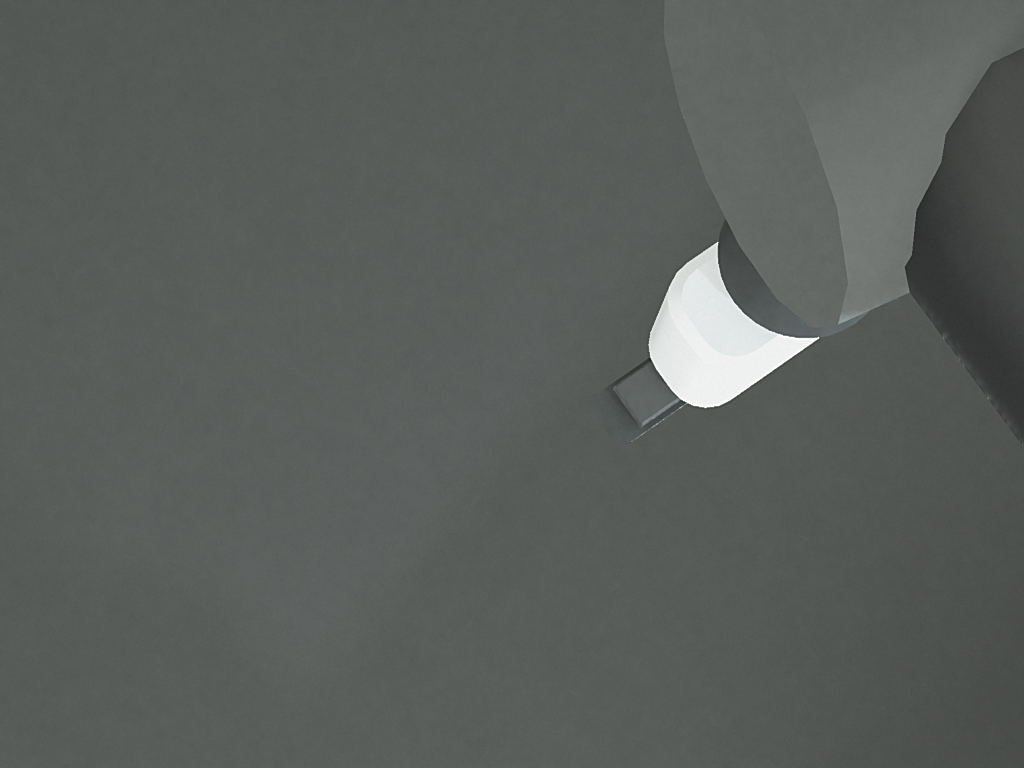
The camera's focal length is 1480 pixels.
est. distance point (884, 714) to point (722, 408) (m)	0.3
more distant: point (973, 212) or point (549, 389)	point (549, 389)
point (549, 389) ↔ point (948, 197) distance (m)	1.2
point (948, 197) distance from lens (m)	0.2
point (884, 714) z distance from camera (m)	1.3
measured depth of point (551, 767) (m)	1.3
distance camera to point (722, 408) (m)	1.4
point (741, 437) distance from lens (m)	1.4
